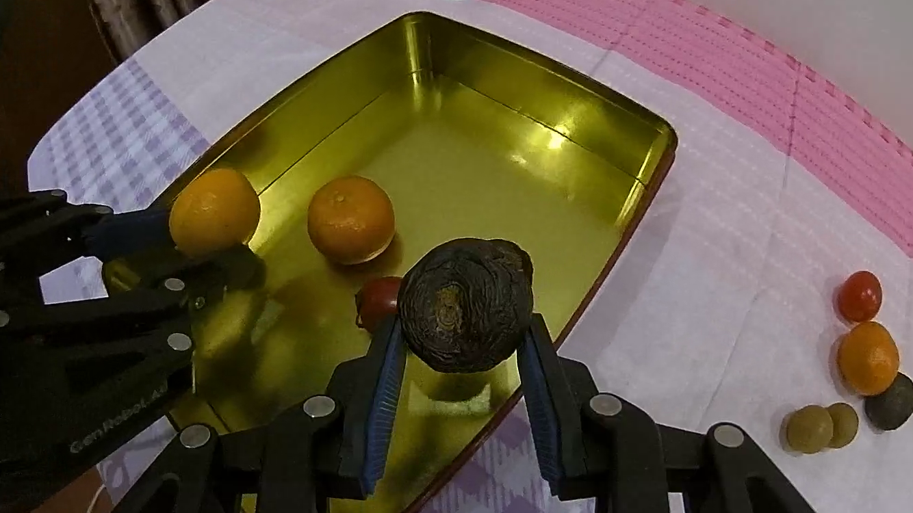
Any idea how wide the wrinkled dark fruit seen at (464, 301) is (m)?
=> The wrinkled dark fruit seen at (464, 301): about 0.037 metres.
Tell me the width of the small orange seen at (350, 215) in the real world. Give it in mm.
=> I'd estimate 40 millimetres.
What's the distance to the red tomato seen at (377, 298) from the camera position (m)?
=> Its depth is about 0.163 metres.
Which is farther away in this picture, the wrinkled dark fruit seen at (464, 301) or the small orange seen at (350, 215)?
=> The small orange is further.
